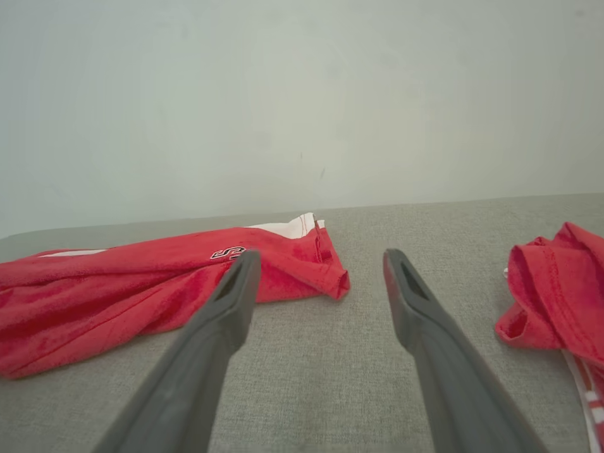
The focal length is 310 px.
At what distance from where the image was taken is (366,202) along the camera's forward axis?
1.776 ft

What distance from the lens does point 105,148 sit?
0.597 metres

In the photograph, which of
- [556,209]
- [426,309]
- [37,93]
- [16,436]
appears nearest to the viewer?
[426,309]

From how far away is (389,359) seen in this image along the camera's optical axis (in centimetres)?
18.3

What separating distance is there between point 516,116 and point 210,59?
18.35 inches

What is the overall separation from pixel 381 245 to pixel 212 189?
15.77 inches

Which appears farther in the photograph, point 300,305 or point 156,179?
point 156,179

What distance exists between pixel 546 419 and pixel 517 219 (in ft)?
0.674

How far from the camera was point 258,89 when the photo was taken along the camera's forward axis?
1.601 feet

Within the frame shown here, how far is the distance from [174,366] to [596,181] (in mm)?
622

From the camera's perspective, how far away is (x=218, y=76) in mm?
492

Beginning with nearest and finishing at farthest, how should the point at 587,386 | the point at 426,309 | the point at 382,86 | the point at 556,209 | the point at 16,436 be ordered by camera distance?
the point at 426,309
the point at 587,386
the point at 16,436
the point at 556,209
the point at 382,86

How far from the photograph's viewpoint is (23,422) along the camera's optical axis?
0.197m

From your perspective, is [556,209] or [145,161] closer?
[556,209]

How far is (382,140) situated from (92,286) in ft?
1.363

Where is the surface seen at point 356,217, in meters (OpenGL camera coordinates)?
(0.062, 0.009, -0.350)

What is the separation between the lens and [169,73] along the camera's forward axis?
0.506m

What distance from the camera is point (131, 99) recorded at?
54.0 centimetres

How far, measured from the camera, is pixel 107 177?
629 mm

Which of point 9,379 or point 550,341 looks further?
point 9,379

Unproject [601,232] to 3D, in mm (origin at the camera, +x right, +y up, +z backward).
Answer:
(276, -6, -257)

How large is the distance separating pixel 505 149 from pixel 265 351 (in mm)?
461

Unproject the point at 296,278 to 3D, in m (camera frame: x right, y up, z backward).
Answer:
(-0.004, -0.038, -0.228)
